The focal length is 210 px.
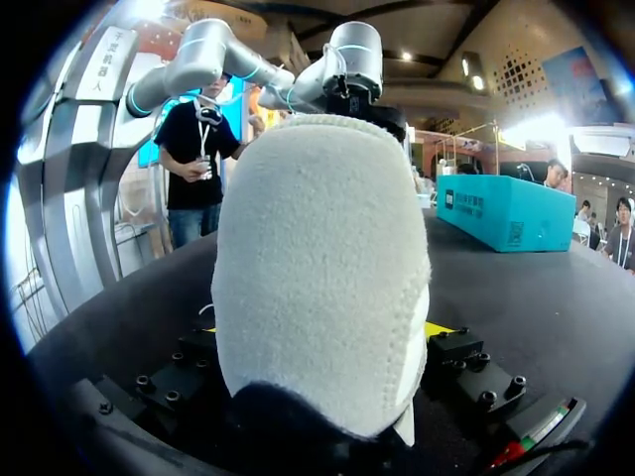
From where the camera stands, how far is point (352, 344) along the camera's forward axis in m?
0.043

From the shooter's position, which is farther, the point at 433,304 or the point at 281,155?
the point at 433,304

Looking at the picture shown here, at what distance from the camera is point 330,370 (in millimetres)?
41

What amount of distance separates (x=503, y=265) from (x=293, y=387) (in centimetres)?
34.5

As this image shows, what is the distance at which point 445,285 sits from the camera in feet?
0.700

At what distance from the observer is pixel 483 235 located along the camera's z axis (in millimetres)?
347

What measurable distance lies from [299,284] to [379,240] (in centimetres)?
2.0

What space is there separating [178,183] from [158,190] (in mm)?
1001

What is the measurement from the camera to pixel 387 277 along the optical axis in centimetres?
4.6

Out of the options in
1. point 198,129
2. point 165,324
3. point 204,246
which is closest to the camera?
point 165,324

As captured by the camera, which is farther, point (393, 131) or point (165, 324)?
point (393, 131)

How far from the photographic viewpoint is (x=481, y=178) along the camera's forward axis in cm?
34.1

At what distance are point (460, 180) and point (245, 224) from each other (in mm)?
543

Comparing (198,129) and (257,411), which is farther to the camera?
(198,129)

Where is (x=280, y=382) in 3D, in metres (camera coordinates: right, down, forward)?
(-0.012, 0.033, 0.040)

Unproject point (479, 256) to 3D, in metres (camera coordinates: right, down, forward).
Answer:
(0.250, 0.021, 0.289)

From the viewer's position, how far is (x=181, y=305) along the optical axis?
0.567 feet

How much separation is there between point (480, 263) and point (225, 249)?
1.097 ft

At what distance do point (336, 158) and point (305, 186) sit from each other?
11 mm

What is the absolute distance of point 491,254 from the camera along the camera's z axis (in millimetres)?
292

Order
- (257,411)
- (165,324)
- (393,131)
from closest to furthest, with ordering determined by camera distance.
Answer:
(257,411) < (165,324) < (393,131)

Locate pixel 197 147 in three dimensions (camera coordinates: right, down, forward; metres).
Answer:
(-0.662, -0.480, 0.798)

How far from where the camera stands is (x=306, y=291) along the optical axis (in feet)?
0.144
